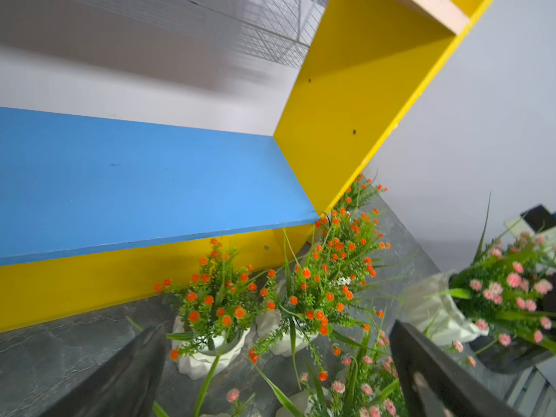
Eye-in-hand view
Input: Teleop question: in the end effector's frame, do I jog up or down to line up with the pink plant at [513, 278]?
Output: down
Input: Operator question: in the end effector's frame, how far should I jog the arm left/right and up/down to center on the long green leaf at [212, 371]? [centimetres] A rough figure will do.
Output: left: 5 cm, down: 12 cm
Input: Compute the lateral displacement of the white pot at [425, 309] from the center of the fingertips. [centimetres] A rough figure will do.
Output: right: 22 cm
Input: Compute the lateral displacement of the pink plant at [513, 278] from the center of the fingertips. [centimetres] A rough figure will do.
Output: right: 28 cm
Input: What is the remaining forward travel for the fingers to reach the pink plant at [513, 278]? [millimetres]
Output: about 140 mm
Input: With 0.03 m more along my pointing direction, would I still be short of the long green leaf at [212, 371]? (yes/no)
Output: yes
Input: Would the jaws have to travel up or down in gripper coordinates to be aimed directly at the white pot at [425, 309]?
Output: down
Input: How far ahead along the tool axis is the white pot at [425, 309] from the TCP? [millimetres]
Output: about 176 mm
